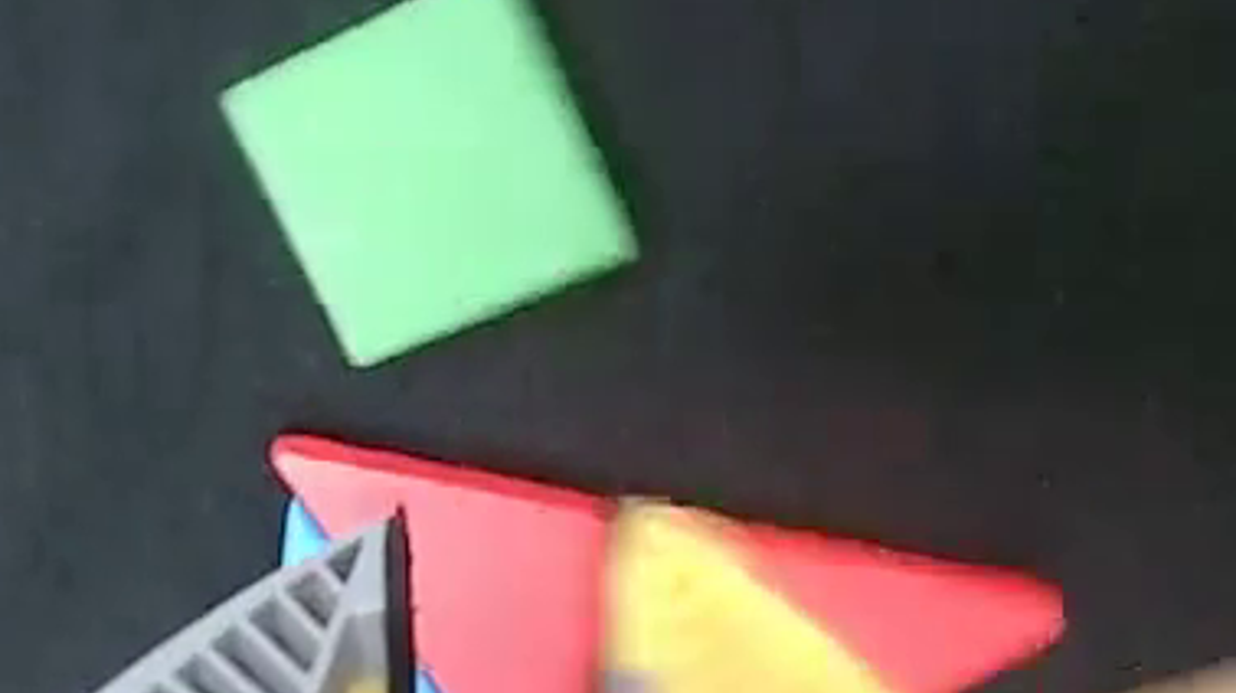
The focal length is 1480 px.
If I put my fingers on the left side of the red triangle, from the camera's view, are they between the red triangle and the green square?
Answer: yes
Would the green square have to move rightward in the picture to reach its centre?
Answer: yes
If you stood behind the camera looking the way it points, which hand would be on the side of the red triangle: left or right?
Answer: right
